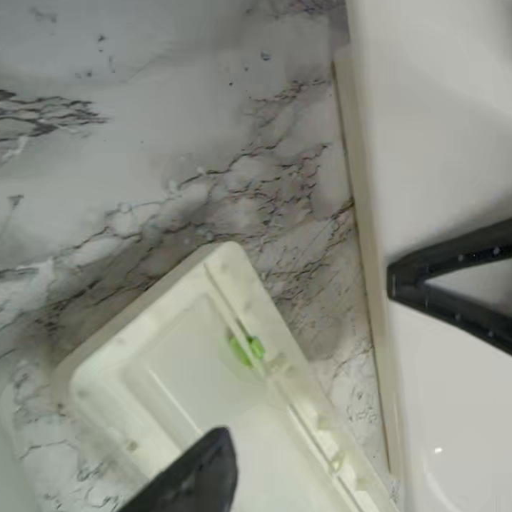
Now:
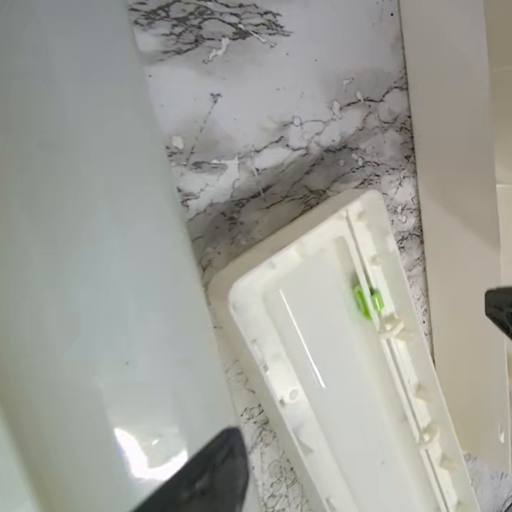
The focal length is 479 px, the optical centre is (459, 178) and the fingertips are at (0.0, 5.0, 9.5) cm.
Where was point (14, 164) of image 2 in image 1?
out of view
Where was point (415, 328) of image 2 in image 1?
[307, 370]
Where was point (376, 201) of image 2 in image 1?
[238, 252]
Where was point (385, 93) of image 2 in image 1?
[232, 163]
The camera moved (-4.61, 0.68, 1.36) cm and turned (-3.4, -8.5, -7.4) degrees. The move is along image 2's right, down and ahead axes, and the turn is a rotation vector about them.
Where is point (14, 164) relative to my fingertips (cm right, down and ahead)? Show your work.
Match in image 1: out of view, so can't triangulate
Estimated depth ≈ 12.1 cm
Right of the camera = (x − centre x) × depth / focal length = (14 − 459) × 12.1 / 479 = -11.2 cm
Down from the camera = (y − centre y) × depth / focal length = (164 − 178) × 12.1 / 479 = -0.4 cm
Offset = (right, down, depth) − fingertips = (-11.2, -0.4, 12.1) − (0.0, 5.0, 9.5) = (-11.2, -5.4, 2.6) cm
If I closed now, would that point be between the fingertips? no
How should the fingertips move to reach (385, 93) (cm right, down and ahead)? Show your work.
Match in image 1: (232, 163)
Lens distortion: small
With the camera's turn undone = (232, 163) rotated by (3.4, 8.5, 7.4) degrees = (318, 113)
Disparity in x = 318 − 385 = -67 px
Pixels from centre = 318 − 459 = -141 px
Depth = (focal length × move right − pixels from centre × move ahead) / disparity = (479 × (-4.61) − (-141) × 1.36) / (-67) = (-2208.19 − (-191.76)) / (-67) = -2016.43 / (-67) = 30.1 cm
Right of the camera ≈ -4.7 cm
Down from the camera ≈ -5.0 cm
Offset = (right, down, depth) − fingertips = (-4.7, -5.0, 30.1) − (0.0, 5.0, 9.5) = (-4.7, -10.0, 20.6) cm
If I closed now, would that point be between the fingertips? no
